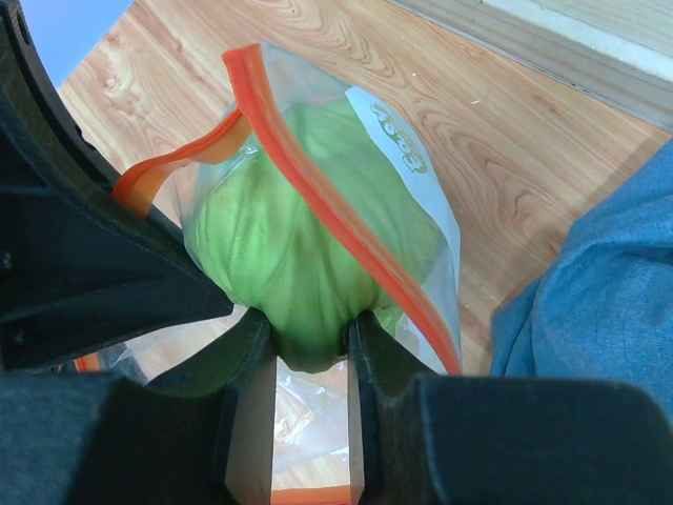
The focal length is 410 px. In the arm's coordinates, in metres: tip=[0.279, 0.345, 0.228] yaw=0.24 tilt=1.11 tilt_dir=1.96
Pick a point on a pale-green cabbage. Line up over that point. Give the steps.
Pale-green cabbage: pixel (294, 253)
Going straight down, the gripper lands at: (315, 303)
Offset right in the picture ≈ 0.008 m (as if seen from straight overhead; perspective puts the point's pixel left of the landing spot)
Offset up in the picture ≈ 0.009 m
Picture right, in the arm's axes = (cos(yaw), sin(yaw)) = (cos(0.24), sin(0.24)) = (0.971, 0.238)
Picture up, in the arm's axes = (-sin(yaw), cos(yaw)) = (-0.238, 0.971)
Move = offset right × picture right + offset up × picture up = 0.008 × (0.971, 0.238) + 0.009 × (-0.238, 0.971) = (0.006, 0.011) m
Target = tip + move = (0.279, 0.345) + (0.006, 0.011) = (0.285, 0.356) m
Length of the move = √(0.006² + 0.011²) = 0.013 m
Lined up to begin with (within 0.02 m)? 0.013 < 0.02, so yes
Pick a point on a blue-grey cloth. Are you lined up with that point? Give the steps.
Blue-grey cloth: pixel (599, 305)
Going straight down, the gripper lands at: (315, 303)
Offset right in the picture ≈ 0.122 m
Offset up in the picture ≈ 0.006 m
Picture right, in the arm's axes = (cos(yaw), sin(yaw)) = (cos(0.24), sin(0.24)) = (0.971, 0.238)
Picture up, in the arm's axes = (-sin(yaw), cos(yaw)) = (-0.238, 0.971)
Move = offset right × picture right + offset up × picture up = 0.122 × (0.971, 0.238) + 0.006 × (-0.238, 0.971) = (0.117, 0.035) m
Target = tip + move = (0.279, 0.345) + (0.117, 0.035) = (0.396, 0.380) m
Length of the move = √(0.117² + 0.035²) = 0.122 m
Lined up (within 0.02 m)? 0.122 ≥ 0.02, so no
